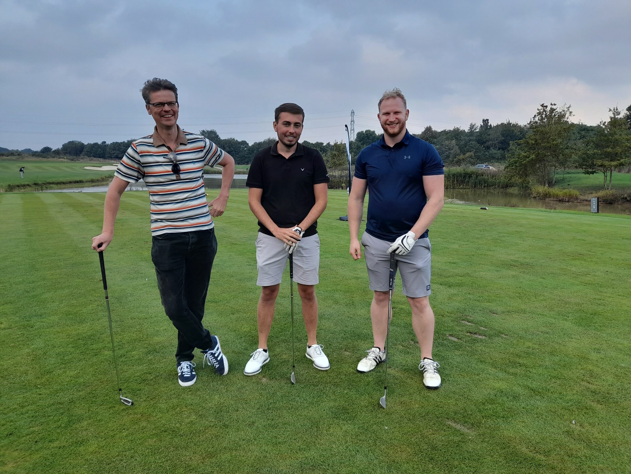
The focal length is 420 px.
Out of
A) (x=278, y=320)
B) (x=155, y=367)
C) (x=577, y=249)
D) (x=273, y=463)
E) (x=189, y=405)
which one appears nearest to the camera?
(x=273, y=463)

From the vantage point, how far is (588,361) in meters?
3.40

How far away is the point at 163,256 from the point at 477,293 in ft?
12.7

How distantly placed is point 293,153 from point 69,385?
239 centimetres

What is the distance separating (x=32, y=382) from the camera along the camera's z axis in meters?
3.09

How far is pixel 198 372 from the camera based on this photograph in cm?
334

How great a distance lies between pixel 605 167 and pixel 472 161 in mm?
23163

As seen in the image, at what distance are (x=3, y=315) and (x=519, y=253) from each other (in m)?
7.60

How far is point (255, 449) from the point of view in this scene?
93.0 inches

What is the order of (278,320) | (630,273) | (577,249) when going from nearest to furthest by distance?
(278,320), (630,273), (577,249)

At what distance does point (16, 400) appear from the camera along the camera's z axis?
9.36ft

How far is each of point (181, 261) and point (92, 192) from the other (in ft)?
81.3

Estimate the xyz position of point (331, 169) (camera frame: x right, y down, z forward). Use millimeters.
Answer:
(1989, -8534, 53312)

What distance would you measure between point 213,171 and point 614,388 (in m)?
76.8

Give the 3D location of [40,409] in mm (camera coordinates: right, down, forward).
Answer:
(-1801, 1130, 2746)

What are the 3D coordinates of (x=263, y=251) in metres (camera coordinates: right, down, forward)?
(-0.42, 0.12, 3.42)

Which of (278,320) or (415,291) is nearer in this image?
(415,291)

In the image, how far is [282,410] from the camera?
275 centimetres

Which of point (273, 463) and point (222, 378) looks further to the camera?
point (222, 378)

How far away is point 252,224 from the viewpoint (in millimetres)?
11305

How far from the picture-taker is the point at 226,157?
135 inches

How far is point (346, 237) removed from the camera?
9.43 meters

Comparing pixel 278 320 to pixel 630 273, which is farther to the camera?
pixel 630 273
